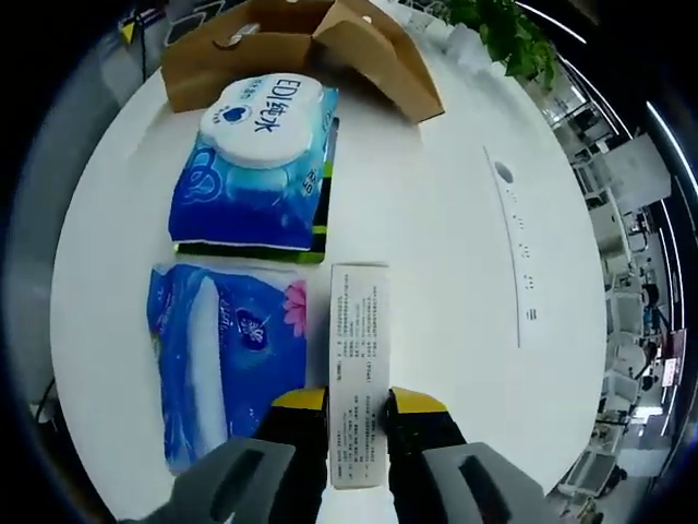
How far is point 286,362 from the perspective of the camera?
10.3 cm

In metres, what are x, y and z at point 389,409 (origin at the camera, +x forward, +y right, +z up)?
(0.096, 0.014, -0.061)

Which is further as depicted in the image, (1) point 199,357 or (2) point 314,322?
(2) point 314,322

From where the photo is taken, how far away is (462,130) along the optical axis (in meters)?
0.264

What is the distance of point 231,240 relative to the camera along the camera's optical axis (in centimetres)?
12.2

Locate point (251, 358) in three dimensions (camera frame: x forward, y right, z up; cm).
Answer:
(9.1, -4.9, -3.5)

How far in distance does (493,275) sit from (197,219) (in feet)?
0.877

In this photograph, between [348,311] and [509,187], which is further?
[509,187]

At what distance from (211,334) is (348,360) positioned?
2.54 inches

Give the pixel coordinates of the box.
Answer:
(301,38)

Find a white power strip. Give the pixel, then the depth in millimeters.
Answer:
[524, 269], 245 millimeters

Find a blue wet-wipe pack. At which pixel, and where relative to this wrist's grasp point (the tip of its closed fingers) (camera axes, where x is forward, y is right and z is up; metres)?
(260, 158), offset (-0.031, -0.062, 0.117)

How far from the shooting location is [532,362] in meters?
0.228

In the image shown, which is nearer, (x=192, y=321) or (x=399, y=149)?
(x=192, y=321)

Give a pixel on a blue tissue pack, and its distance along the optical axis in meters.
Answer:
(224, 355), 0.084 meters

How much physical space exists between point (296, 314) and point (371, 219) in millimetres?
108

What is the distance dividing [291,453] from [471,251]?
22.8cm

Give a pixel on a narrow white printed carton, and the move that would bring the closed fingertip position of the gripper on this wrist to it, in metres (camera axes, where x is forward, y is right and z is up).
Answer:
(357, 350), offset (-0.023, -0.013, 0.023)

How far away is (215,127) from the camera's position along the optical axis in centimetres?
8.8

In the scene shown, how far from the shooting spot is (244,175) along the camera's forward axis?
0.324ft

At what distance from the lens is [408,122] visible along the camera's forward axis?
0.228m

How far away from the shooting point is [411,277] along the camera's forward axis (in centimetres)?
18.9
